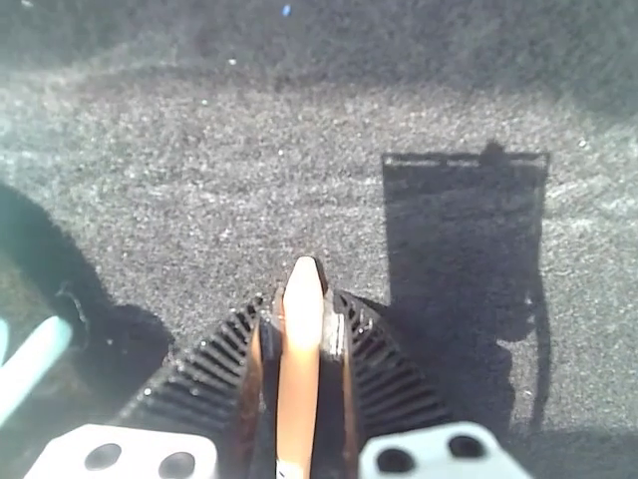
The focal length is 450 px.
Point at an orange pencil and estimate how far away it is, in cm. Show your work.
Location: (301, 340)
Endpoints: (280, 367), (319, 368)
Size in pixels = √((319 − 280)² + (368 − 367)²) = 39 px
Physical size ≈ 1.0 cm
Distance = focal length × physical size / size in pixels = 450 × 1.0 / 39 = 11.5 cm
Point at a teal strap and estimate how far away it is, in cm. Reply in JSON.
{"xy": [30, 364], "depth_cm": 11.0}
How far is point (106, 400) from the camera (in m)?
0.142
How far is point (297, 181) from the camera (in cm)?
10.3
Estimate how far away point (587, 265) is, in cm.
11.1
